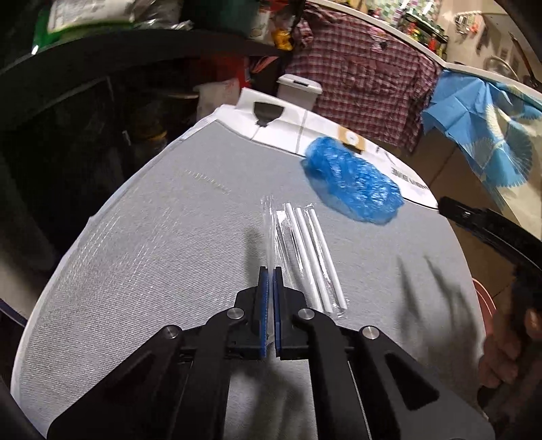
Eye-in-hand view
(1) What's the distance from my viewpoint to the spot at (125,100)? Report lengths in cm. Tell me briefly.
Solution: Around 27.7 cm.
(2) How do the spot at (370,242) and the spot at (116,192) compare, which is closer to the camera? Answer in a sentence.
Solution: The spot at (116,192) is nearer.
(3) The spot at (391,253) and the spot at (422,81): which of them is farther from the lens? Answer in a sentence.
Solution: The farther one is the spot at (422,81).
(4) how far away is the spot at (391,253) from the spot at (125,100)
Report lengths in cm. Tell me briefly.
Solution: ~49.5 cm
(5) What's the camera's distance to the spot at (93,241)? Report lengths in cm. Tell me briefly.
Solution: Maybe 11.3 cm.
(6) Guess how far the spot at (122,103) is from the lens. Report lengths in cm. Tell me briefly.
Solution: Approximately 27.1 cm.
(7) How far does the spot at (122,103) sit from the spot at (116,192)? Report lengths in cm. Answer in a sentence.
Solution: They're about 25.5 cm apart.
